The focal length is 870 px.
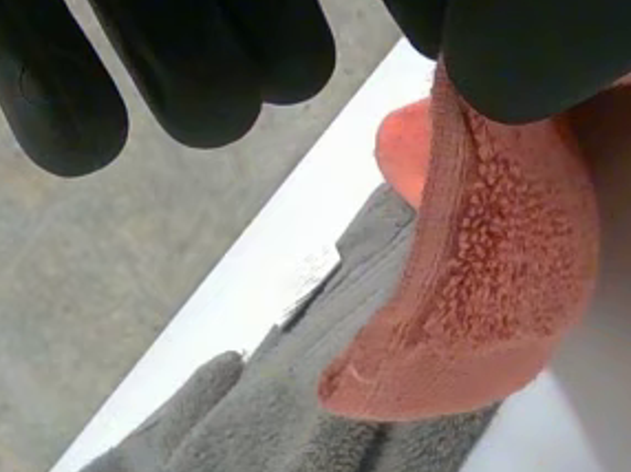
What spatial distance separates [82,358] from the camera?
65.3 cm

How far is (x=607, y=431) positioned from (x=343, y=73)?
46.6 cm

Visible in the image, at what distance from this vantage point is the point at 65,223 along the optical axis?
2.070 ft

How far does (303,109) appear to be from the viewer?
669 millimetres

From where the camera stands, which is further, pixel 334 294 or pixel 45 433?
pixel 45 433

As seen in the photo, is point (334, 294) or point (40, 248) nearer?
point (334, 294)

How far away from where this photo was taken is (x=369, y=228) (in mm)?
437

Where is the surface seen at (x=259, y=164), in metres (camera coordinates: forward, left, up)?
(0.666, 0.044, 0.056)

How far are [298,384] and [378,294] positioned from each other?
5.0 cm

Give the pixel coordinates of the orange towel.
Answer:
(482, 259)

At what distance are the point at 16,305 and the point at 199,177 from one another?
16.2 centimetres

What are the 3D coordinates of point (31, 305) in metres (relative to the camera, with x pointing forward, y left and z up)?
(0.635, 0.207, -0.050)

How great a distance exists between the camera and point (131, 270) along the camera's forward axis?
0.652m

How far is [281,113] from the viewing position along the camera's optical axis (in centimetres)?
66.5

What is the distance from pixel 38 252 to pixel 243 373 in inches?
10.04

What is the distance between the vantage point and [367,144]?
1.870ft

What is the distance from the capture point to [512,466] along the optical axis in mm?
269
